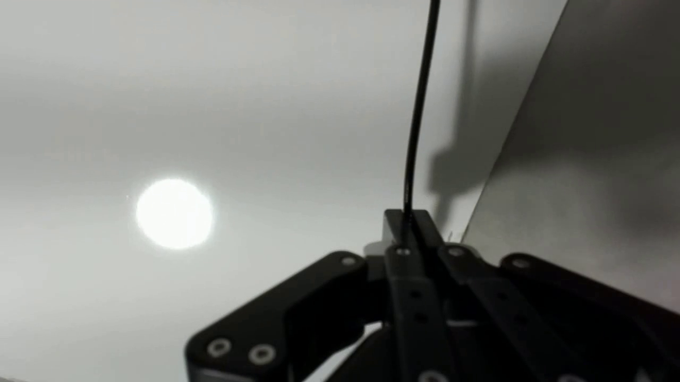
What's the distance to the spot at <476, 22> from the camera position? It's 18.1cm away.
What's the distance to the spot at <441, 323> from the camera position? It's 8.8cm away.
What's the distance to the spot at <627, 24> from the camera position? It's 17.9cm away.
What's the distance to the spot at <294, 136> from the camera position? It's 20.6cm away.
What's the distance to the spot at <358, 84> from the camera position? It's 19.5cm away.
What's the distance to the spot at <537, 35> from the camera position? It's 18.2cm away.
